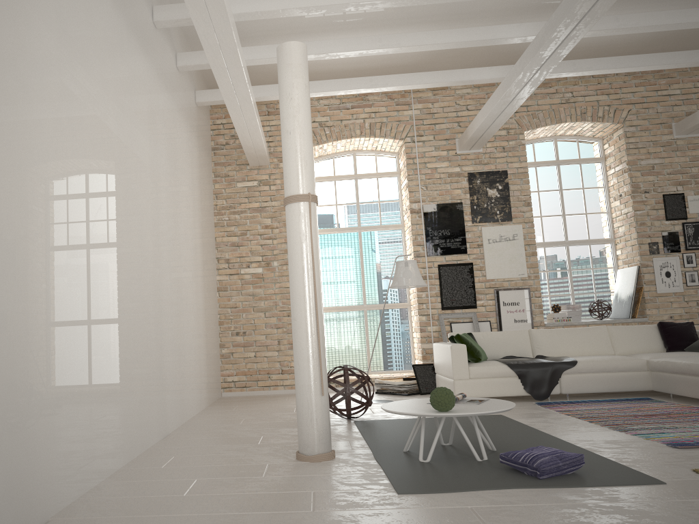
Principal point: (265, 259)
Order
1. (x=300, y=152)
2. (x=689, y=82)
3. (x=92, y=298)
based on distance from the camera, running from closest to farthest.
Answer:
1. (x=92, y=298)
2. (x=300, y=152)
3. (x=689, y=82)

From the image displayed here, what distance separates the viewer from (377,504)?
10.3 feet

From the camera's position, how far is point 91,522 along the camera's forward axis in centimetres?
310

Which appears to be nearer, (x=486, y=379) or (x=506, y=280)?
(x=486, y=379)

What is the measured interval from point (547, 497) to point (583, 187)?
7870mm

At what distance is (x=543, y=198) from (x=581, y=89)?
1717mm

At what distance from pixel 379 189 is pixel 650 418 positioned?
5518mm

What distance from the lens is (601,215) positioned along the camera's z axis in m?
9.63

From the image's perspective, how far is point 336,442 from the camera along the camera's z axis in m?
4.94

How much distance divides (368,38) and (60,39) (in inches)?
169

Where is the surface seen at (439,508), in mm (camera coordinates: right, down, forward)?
(868, 1244, 3029)

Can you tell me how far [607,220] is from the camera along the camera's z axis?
9.61 m

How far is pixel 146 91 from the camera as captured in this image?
226 inches

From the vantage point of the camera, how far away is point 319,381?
4.34 metres

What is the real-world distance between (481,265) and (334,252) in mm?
2264

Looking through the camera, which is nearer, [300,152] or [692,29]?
[300,152]

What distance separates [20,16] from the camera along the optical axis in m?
3.22

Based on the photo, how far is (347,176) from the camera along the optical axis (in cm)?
998

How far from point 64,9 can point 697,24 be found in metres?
6.90

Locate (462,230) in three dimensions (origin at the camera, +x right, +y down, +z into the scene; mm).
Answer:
(2933, -416, 9067)

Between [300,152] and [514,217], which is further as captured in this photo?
[514,217]

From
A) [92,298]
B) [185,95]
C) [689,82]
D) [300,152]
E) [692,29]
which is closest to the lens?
[92,298]

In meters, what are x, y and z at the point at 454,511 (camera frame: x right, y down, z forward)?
(0.92, 1.23, 2.97)
